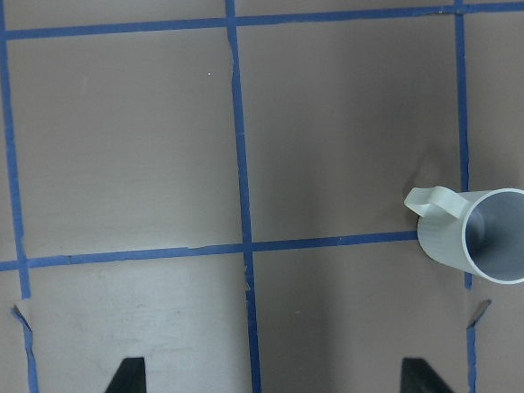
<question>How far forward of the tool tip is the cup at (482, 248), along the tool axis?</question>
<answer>29.0 centimeters.</answer>
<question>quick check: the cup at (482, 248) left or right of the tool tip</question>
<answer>Right.</answer>
